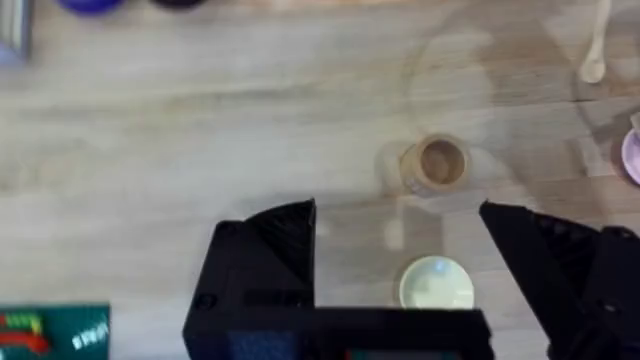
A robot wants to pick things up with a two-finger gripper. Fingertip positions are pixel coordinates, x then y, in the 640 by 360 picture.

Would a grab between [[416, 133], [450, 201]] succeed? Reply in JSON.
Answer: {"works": true}

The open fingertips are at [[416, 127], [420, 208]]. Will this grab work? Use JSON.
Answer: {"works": true}

